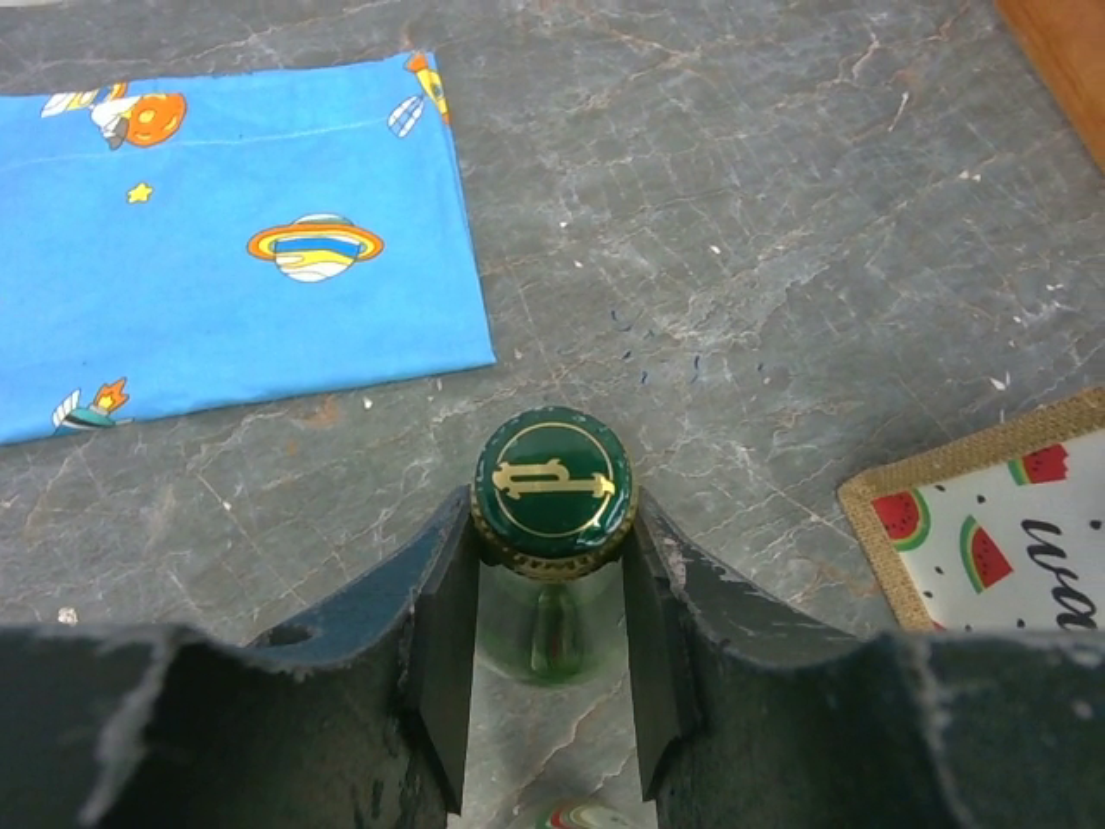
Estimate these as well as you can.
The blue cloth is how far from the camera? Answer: 31.4 cm.
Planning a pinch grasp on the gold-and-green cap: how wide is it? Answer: 2.6 cm.
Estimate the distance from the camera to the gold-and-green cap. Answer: 10.3 cm.
